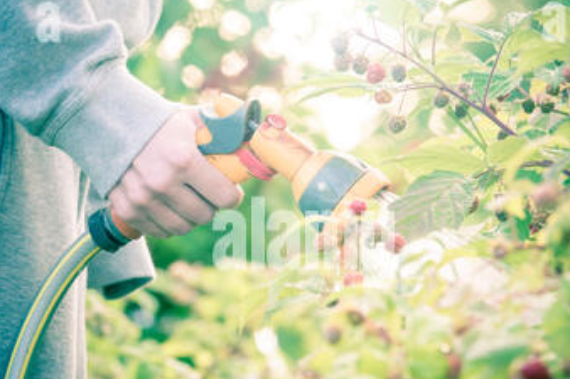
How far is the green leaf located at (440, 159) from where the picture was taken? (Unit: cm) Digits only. 59.4
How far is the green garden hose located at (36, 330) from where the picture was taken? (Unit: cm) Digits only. 62.4
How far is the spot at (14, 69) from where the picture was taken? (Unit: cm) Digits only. 59.6
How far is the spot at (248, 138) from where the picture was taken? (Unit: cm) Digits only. 62.1
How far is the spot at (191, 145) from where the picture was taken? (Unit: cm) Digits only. 61.0
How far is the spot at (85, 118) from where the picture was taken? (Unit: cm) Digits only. 61.1
